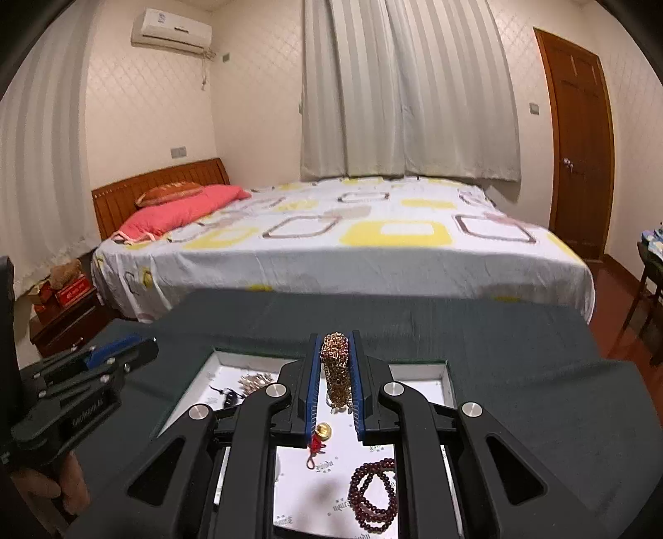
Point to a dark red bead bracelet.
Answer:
[373,494]

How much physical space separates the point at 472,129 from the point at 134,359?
197.3cm

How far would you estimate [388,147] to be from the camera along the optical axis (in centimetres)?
159.5

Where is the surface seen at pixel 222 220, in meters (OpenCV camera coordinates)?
(-0.519, -0.267, 1.072)

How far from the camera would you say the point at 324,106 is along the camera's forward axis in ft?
5.172

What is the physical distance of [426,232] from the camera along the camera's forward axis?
57.5 centimetres

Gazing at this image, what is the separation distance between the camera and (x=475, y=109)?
1.278 meters

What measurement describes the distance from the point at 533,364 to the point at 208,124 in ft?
8.677

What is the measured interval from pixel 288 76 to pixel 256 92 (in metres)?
0.314

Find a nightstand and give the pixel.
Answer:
(66,319)

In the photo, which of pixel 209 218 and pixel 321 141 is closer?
pixel 209 218

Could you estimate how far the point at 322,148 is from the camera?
5.715 ft

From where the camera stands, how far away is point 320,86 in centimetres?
149.9

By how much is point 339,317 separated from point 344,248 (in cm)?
15.8

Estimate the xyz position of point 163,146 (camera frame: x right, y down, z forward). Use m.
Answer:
(-1.330, -1.020, 1.430)

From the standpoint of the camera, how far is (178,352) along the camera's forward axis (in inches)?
15.02

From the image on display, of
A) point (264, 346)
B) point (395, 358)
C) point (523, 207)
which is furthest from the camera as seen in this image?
point (523, 207)

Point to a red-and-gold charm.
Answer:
(319,438)

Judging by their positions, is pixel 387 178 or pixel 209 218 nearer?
pixel 209 218

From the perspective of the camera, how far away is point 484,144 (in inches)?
54.26

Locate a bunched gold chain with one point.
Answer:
(338, 373)
